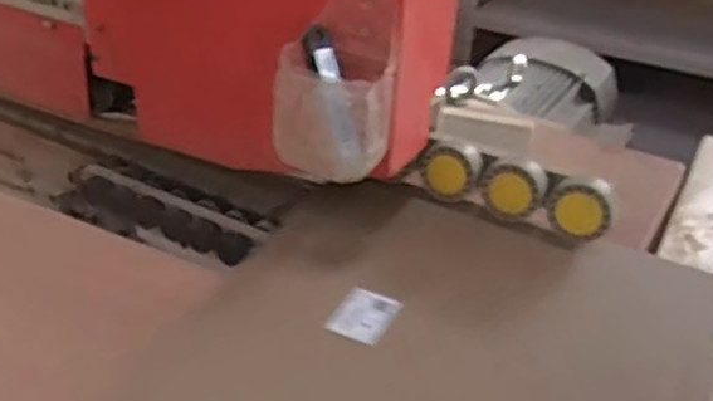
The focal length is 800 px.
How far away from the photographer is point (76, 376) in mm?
608

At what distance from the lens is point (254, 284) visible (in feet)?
2.309

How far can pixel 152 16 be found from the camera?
0.790m

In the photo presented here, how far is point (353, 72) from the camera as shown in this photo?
0.675m

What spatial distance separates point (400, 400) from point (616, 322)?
0.195 meters

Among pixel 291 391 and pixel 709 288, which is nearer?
pixel 291 391

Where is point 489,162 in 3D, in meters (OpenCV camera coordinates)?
(0.125, -0.035, 0.787)

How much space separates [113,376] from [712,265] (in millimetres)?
611

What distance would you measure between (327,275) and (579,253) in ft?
0.755

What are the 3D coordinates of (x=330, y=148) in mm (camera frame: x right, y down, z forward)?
(-23, -43, 675)

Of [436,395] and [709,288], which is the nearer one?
[436,395]

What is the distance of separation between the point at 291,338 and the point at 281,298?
50 millimetres

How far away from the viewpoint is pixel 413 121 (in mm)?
748

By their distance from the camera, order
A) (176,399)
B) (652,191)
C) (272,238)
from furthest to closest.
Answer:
(652,191)
(272,238)
(176,399)

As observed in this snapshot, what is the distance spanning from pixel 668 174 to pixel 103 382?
718mm

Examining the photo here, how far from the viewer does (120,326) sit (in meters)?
0.650

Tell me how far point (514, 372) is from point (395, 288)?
128 mm

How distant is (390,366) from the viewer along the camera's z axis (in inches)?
24.64

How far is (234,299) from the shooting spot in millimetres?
689

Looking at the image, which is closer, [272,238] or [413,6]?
[413,6]

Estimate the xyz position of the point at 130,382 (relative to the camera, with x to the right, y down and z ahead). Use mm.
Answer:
(-176, 142, 604)

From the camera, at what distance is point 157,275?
0.709 metres

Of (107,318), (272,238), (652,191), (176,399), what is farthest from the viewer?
(652,191)
